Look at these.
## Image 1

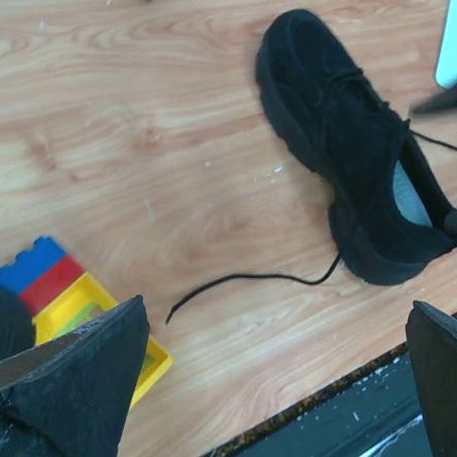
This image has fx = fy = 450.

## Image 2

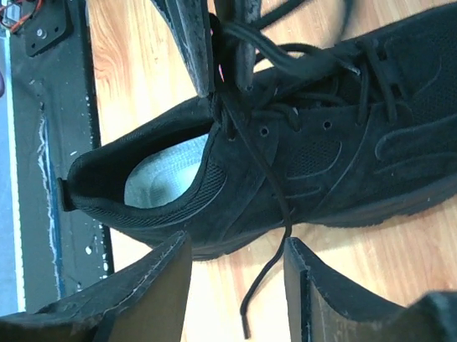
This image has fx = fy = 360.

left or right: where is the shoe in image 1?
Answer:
right
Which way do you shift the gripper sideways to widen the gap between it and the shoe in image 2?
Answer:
left
